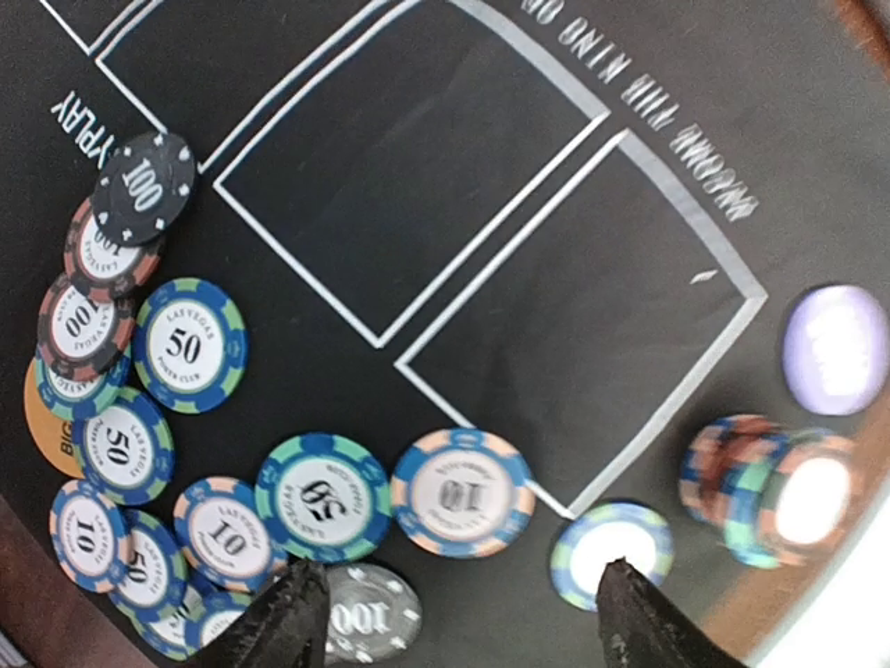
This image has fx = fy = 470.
side-to-side offset of the blue-white chip seen at column 125, row 455 from fingertips
[A] right 106 millimeters
[B] left 106 millimeters

[B]

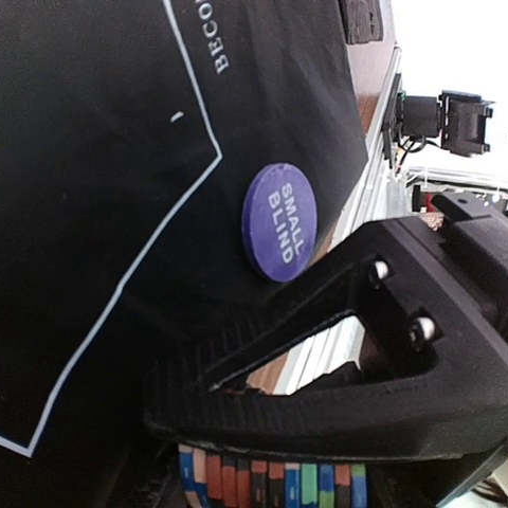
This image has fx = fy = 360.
side-to-side offset of the purple Small Blind disc from fingertips

Right 3 millimeters

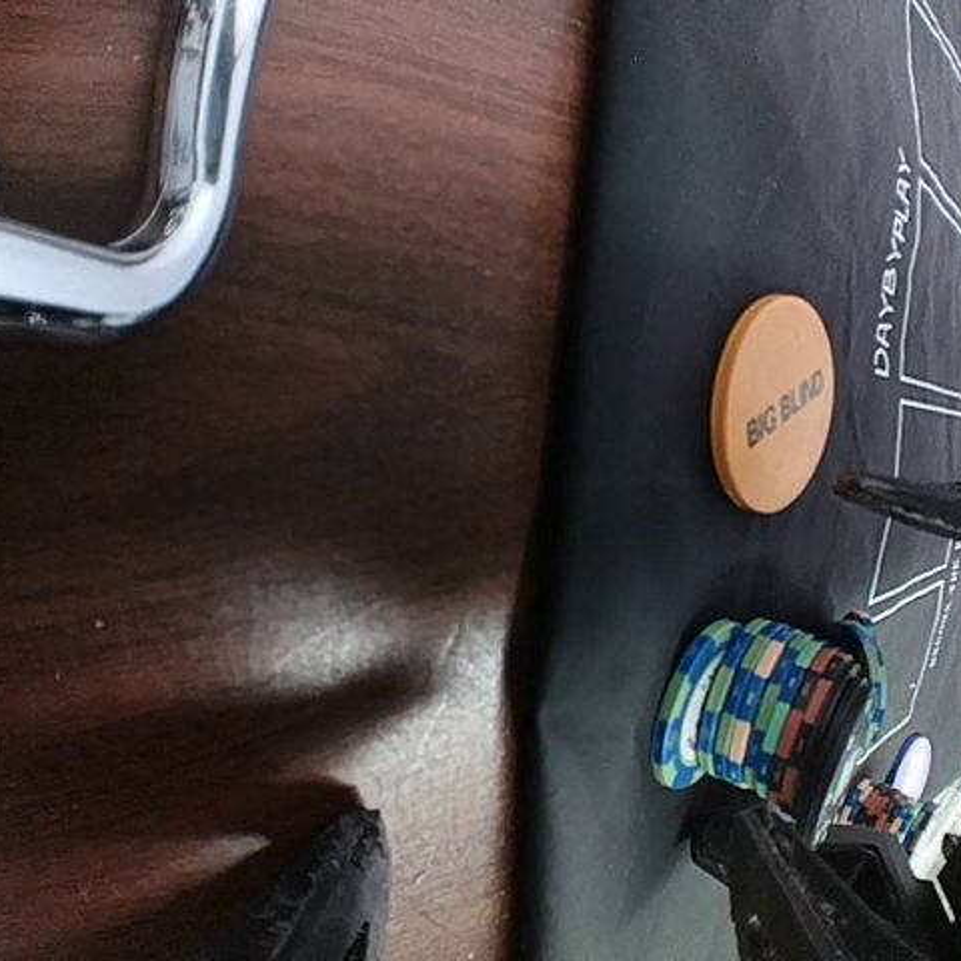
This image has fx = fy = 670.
side-to-side offset of the chrome handle seen at column 79, row 289 from fingertips
[A] left 41 millimeters
[B] right 41 millimeters

[A]

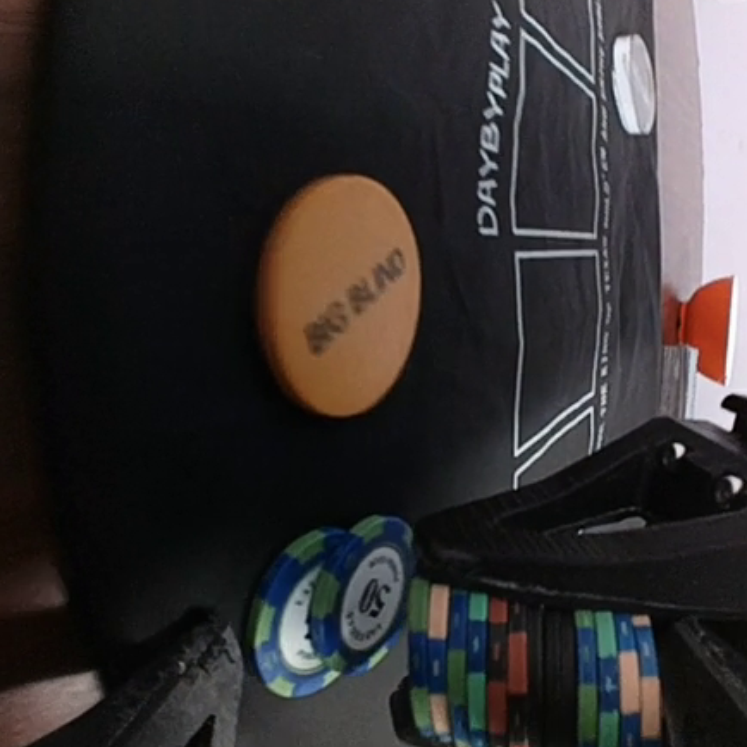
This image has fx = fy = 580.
side-to-side offset of the orange BIG BLIND disc from fingertips
[A] left 21 millimeters
[B] right 21 millimeters

[A]

